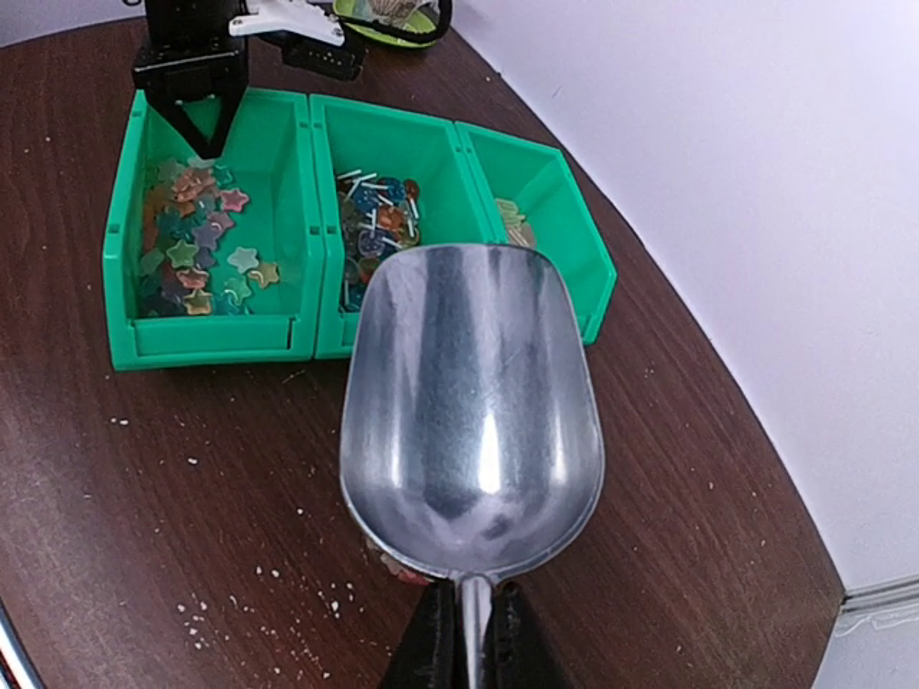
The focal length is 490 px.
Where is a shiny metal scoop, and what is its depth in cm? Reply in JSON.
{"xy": [474, 441], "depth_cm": 11.2}
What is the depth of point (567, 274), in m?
0.429
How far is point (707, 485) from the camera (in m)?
0.443
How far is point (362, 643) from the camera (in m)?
0.249
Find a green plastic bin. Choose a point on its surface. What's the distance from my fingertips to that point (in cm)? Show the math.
Where the fingertips would meet: pixel (474, 601), depth ≈ 9.2 cm
Green plastic bin: pixel (519, 171), depth ≈ 43.8 cm
Ahead = object depth - fingertip depth = 43.8 - 9.2 = 34.6 cm
Right of the fingertips ≈ 4.7 cm
Down from the fingertips ≈ -21.4 cm
Distance = √(ahead² + right² + down²) = √(34.6² + 4.7² + (-21.4)²) = 41.0 cm
